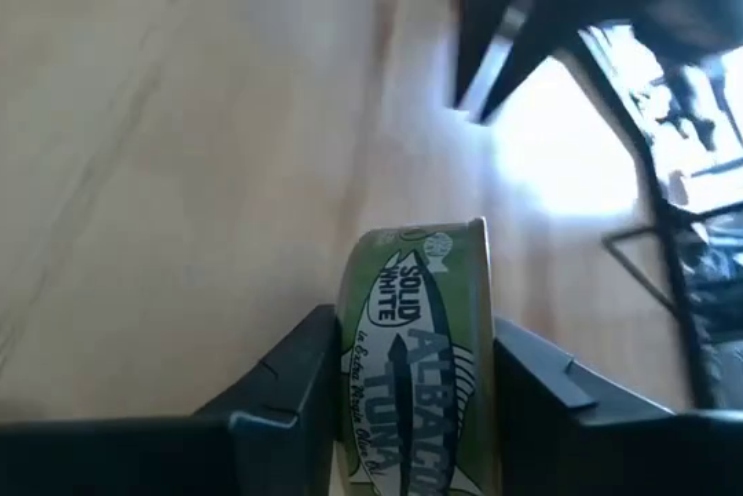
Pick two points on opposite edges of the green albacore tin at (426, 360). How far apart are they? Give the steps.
True size: about 2.8 cm
Opposite edges: (341, 364), (492, 357)
Size in the image = sqrt((492 - 341)^2 + (364 - 357)^2) = 151 px
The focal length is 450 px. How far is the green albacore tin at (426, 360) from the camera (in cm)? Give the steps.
Depth = focal length * true size / size in the image = 450 * 2.8 / 151 = 8.3 cm
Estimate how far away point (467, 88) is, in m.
0.172
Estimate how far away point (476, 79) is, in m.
0.171
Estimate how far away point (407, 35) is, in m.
0.261
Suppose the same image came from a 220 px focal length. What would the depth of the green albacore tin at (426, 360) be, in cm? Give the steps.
Depth = focal length * true size / size in the image = 220 * 2.8 / 151 = 4.1 cm
